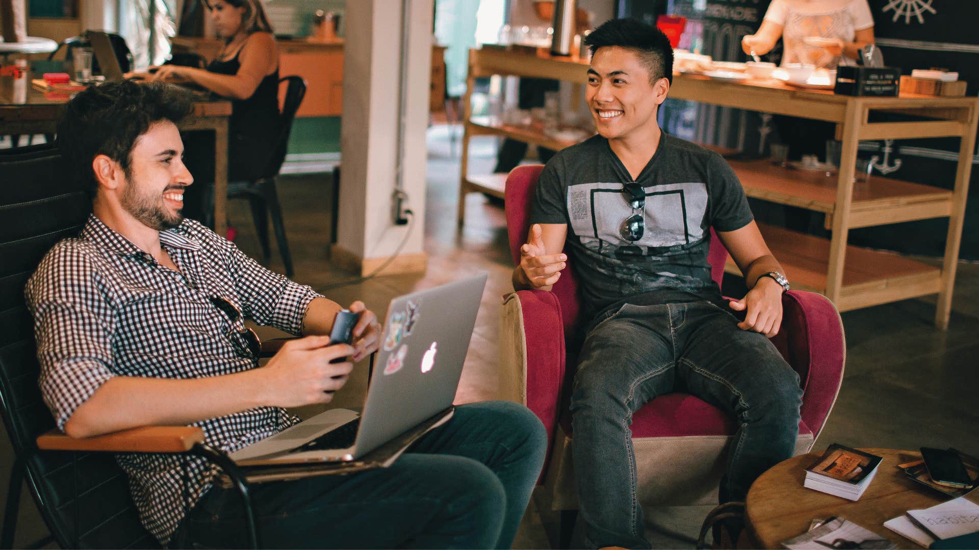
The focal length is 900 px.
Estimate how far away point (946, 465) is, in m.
1.778
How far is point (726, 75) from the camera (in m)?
3.918
